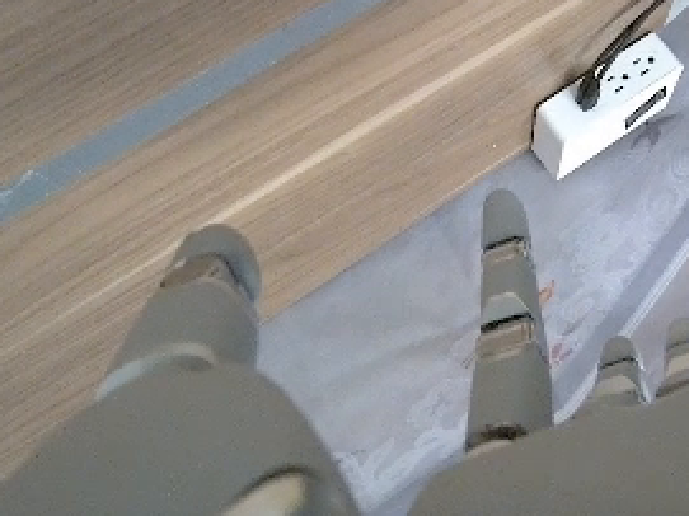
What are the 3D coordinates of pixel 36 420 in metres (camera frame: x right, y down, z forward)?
(-0.215, 0.111, 0.493)

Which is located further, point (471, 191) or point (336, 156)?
point (471, 191)

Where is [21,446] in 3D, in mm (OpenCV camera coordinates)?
(-234, 133, 514)

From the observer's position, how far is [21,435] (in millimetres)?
501

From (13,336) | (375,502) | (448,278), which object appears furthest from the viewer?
(448,278)

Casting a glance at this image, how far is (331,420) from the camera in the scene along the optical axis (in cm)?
51.6

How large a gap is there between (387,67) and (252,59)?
8.9 cm

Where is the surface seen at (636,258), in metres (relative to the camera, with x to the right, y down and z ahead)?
(0.283, -0.001, 0.502)

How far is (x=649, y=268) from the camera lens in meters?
0.49

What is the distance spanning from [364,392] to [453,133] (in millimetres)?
225

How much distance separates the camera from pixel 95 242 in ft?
1.21

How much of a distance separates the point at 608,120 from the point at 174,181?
0.36 meters

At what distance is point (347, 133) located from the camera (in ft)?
1.31

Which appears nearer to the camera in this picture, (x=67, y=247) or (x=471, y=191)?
(x=67, y=247)

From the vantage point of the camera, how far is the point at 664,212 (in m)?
0.51

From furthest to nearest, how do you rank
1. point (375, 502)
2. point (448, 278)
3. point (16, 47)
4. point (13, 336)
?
point (448, 278) > point (375, 502) > point (13, 336) > point (16, 47)

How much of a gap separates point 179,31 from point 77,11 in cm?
3.9

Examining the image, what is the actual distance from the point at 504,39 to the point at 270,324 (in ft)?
1.05

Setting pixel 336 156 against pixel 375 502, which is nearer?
pixel 336 156

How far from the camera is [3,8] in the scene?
0.815 feet

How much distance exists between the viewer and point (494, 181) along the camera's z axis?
1.852 feet

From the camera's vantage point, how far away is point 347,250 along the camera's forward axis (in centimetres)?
53.1

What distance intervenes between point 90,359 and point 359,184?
0.22 metres
